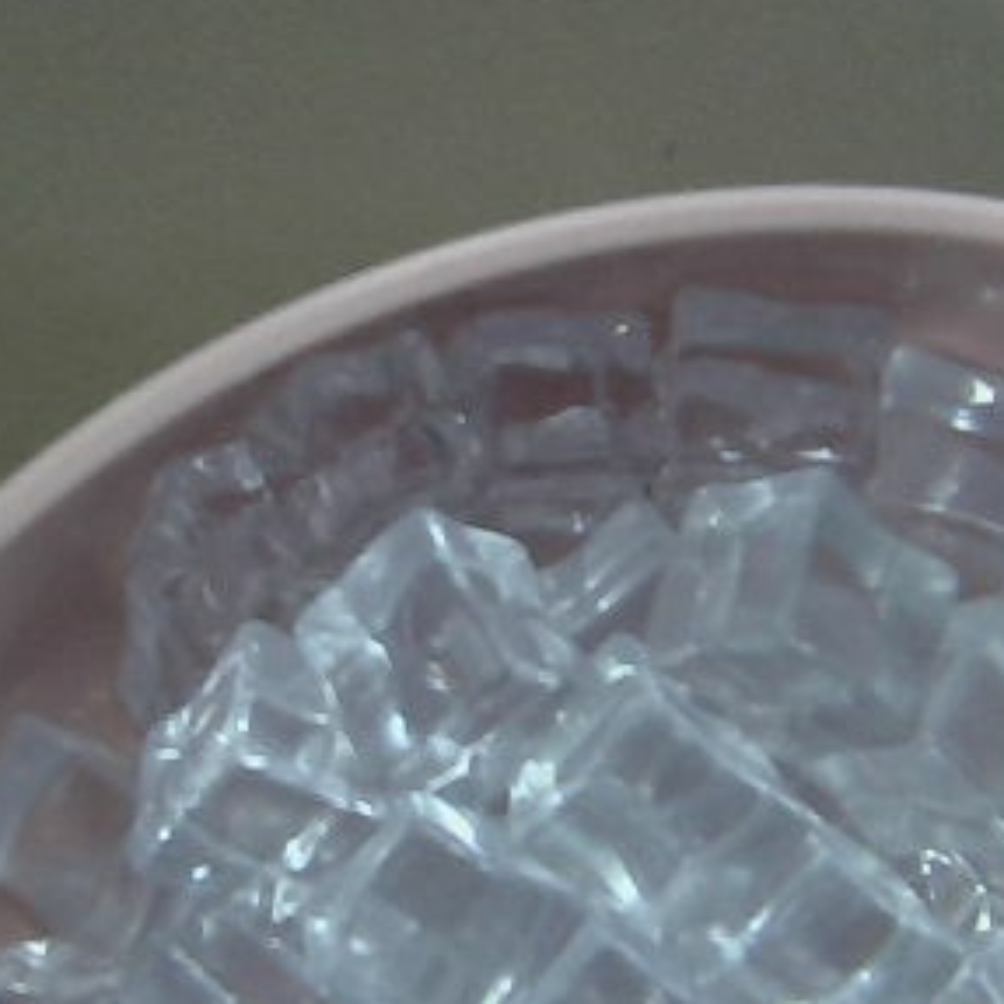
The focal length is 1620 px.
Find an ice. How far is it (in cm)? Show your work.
Location: (47, 820)
Edge pixels: (30, 907), (109, 750)
Apparent size = √((109 - 30)² + (907 - 750)²) = 176 px
Real size ≈ 2.1 cm
Distance from the camera = focal length · real size / apparent size = 1620 · 2.1 / 176 = 19.3 cm
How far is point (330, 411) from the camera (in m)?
0.175
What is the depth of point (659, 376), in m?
0.178
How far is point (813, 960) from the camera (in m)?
0.180
